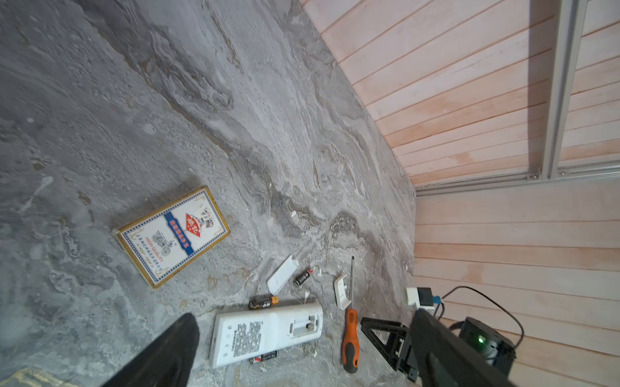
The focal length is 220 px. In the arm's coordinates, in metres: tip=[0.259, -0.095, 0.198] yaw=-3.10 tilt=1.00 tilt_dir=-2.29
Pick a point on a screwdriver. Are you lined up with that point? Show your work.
Screwdriver: at (349, 343)
Going straight down, the gripper lands at: (165, 280)
Error right in the image ≈ 0.325 m
Error up in the image ≈ -0.146 m
Image right, in the arm's axes = (cos(yaw), sin(yaw)) = (cos(-3.10), sin(-3.10)) = (-0.999, -0.042)
Image up, in the arm's axes = (-sin(yaw), cos(yaw)) = (0.042, -0.999)
Move = error right · image right + error up · image up = 0.325 · (-0.999, -0.042) + (-0.146) · (0.042, -0.999) = (-0.331, 0.132) m
Target = tip + move = (0.259, -0.095) + (-0.331, 0.132) = (-0.072, 0.037) m
Length of the move = √((-0.331)² + 0.132²) = 0.356 m
Lined up (within 0.02 m)? 0.356 ≥ 0.02, so no
